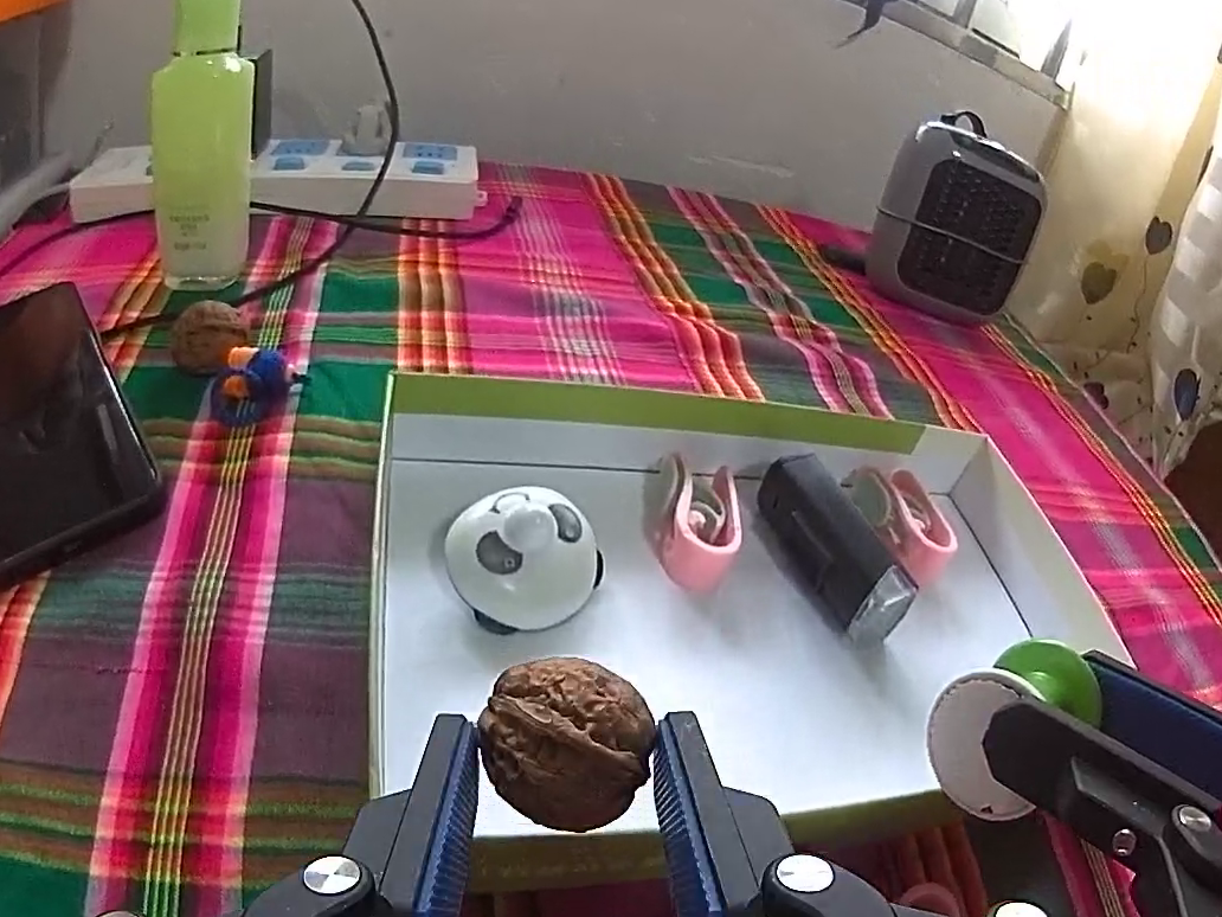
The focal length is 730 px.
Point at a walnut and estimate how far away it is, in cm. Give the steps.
Pixel: (566, 730)
Opposite edges: (553, 827), (576, 659)
Span in pixels = √((576 − 553)² + (827 − 659)²) = 170 px
Actual span ≈ 2.8 cm
Distance = focal length × actual span ÷ span in pixels = 730 × 2.8 ÷ 170 = 12.0 cm
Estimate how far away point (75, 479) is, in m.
0.195
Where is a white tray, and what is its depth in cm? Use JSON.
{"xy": [810, 719], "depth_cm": 19.8}
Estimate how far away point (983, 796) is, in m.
0.131
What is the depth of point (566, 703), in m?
0.113
